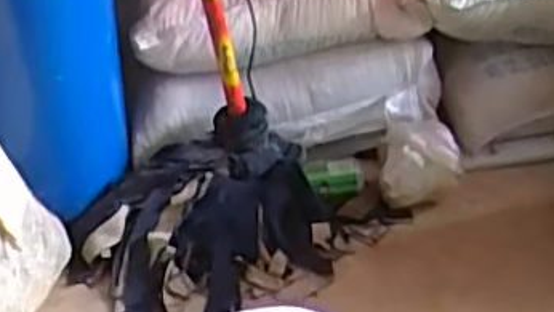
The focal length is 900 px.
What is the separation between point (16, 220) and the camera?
94.7cm

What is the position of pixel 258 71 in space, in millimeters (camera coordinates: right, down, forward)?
(-26, -120, 1269)

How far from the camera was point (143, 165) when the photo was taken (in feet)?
3.913

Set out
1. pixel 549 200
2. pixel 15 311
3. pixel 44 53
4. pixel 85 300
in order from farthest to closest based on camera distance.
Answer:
1. pixel 44 53
2. pixel 549 200
3. pixel 85 300
4. pixel 15 311

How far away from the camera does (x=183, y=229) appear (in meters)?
1.163

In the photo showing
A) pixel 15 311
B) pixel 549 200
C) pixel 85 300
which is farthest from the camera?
pixel 549 200

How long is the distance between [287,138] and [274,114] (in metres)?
0.046

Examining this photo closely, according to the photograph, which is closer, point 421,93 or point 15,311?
point 15,311

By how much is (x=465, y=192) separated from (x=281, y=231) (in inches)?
10.31

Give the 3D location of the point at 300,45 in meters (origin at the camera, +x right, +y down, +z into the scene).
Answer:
(0.032, -0.154, 1.256)

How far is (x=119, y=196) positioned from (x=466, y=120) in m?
0.521

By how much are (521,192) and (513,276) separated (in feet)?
0.475

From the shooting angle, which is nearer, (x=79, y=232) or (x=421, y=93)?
(x=79, y=232)

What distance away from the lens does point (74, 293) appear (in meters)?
1.133

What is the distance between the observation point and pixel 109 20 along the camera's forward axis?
131.4 centimetres

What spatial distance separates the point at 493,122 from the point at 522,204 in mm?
144

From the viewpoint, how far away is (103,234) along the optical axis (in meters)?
1.154

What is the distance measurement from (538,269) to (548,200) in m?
0.127

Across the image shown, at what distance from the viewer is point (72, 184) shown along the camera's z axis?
1.550 m

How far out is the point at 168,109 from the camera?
1.297 m

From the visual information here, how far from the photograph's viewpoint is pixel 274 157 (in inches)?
49.00

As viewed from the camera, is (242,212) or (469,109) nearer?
(242,212)

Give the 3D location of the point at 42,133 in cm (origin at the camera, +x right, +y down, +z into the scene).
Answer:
(-40.1, -3.8, 152.0)
